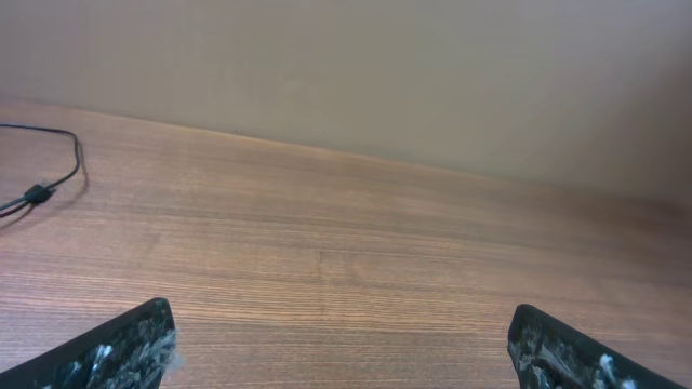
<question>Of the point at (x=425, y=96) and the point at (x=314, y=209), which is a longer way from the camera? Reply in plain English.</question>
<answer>Comparing the point at (x=425, y=96) with the point at (x=314, y=209), the object at greater depth is the point at (x=425, y=96).</answer>
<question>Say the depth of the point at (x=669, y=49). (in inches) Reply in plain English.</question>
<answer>Looking through the camera, the point at (x=669, y=49) is about 24.6 inches away.</answer>
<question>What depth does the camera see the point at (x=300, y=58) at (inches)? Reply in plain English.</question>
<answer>Along the camera's viewing axis, the point at (x=300, y=58) is 21.9 inches out.</answer>
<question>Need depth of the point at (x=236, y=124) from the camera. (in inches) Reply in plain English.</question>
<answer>Relative to the camera, the point at (x=236, y=124) sits at a depth of 23.6 inches.</answer>
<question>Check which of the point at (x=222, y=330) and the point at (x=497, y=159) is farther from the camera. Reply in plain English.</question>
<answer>Looking at the point at (x=222, y=330) and the point at (x=497, y=159), the one further back is the point at (x=497, y=159).</answer>
